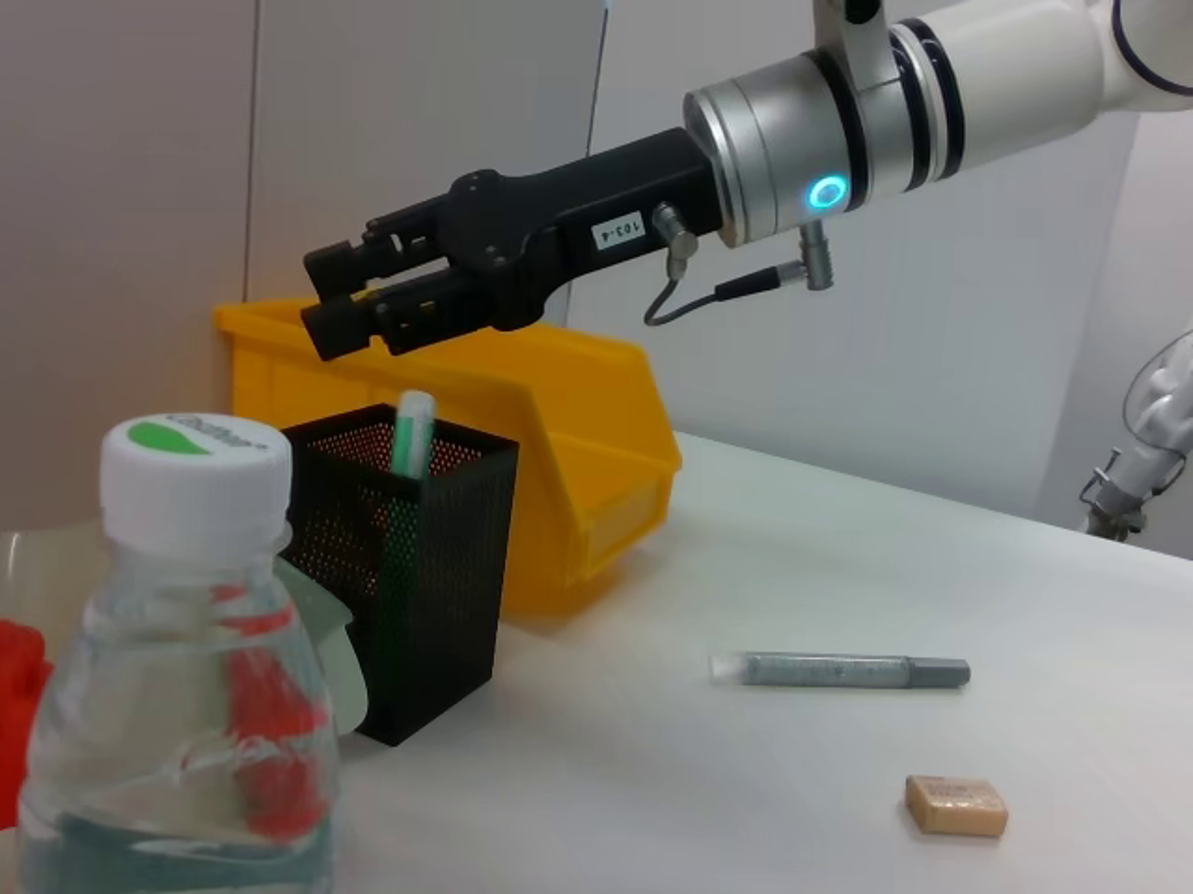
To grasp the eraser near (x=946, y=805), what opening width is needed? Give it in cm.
2.1cm.
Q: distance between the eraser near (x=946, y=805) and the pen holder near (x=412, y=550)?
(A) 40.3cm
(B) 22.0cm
(B)
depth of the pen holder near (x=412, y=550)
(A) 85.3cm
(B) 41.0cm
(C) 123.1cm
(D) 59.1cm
(B)
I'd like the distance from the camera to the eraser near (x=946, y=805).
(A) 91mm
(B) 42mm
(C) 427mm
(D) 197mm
(C)
